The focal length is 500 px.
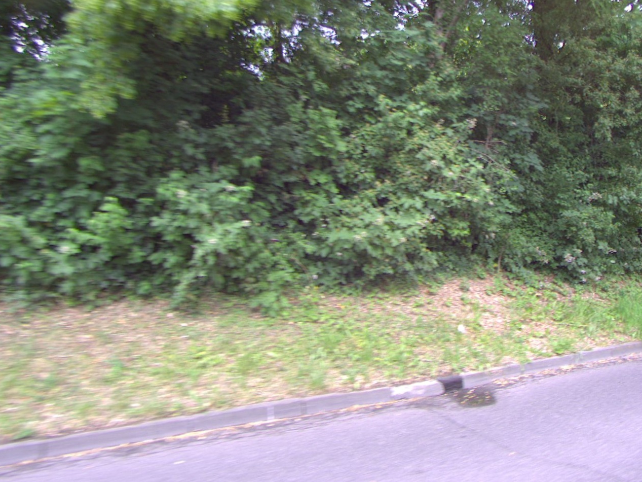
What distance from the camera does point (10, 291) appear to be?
5.41 metres

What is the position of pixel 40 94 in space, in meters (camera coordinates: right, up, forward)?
(-2.75, 1.38, 5.11)

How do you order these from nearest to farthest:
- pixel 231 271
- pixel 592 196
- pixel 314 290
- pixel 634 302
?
pixel 231 271 < pixel 314 290 < pixel 634 302 < pixel 592 196

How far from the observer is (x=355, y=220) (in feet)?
23.2

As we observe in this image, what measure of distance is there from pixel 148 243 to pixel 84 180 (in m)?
1.03

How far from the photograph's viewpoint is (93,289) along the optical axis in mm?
5778

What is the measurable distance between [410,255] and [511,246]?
248cm

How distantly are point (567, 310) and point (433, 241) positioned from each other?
2.46 m

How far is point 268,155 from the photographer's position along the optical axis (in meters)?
6.77

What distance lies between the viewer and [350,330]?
6155mm

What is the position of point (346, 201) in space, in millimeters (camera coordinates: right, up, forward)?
(420, 610, 7912)

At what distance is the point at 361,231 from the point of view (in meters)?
6.75

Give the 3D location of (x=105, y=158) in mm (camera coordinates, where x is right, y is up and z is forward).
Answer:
(-2462, 907, 5918)

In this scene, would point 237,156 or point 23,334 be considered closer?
point 23,334

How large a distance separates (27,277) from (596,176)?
11.1 m

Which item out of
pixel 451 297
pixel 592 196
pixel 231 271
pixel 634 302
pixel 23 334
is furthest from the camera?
pixel 592 196

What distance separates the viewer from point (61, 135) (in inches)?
207

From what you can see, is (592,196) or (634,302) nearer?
(634,302)

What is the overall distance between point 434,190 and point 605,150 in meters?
5.22

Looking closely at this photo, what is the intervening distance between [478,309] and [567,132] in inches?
205

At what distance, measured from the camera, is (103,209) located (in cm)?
503

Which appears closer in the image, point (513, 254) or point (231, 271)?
point (231, 271)

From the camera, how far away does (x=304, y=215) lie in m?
6.97
